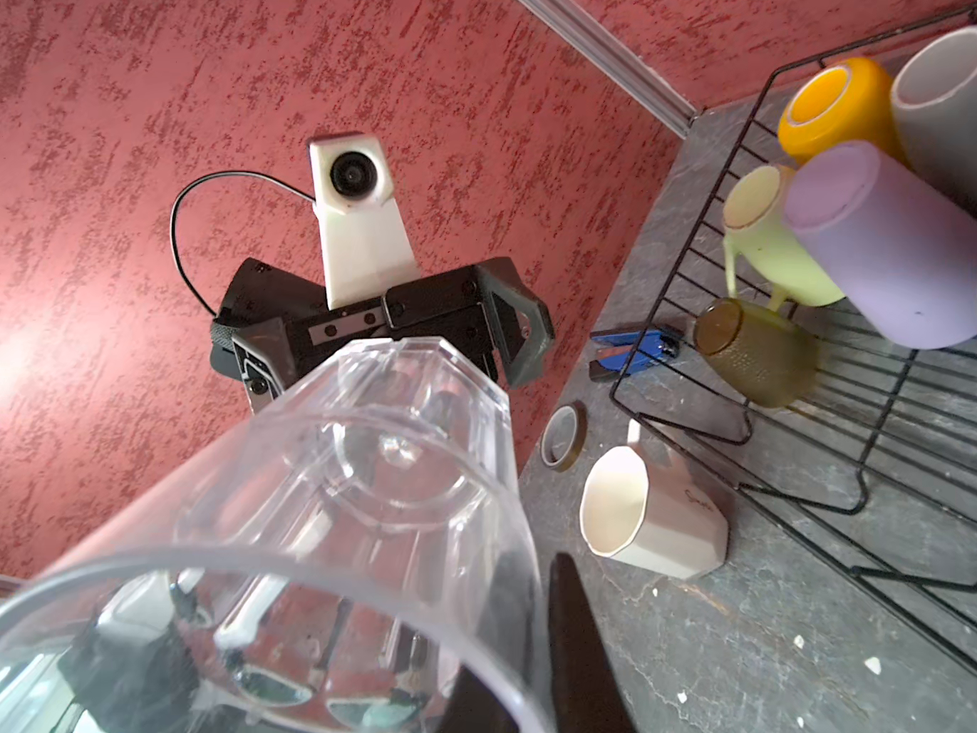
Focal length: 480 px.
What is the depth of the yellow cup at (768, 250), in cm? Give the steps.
True size ≈ 10.2 cm
Opposite edges: (740, 180), (787, 296)
Size in pixels = sqrt((787 - 740)^2 + (296 - 180)^2) = 125 px
Depth = focal length * true size / size in pixels = 480 * 10.2 / 125 = 39.2 cm
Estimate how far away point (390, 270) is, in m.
0.258
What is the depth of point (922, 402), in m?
0.336
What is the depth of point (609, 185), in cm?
81.7
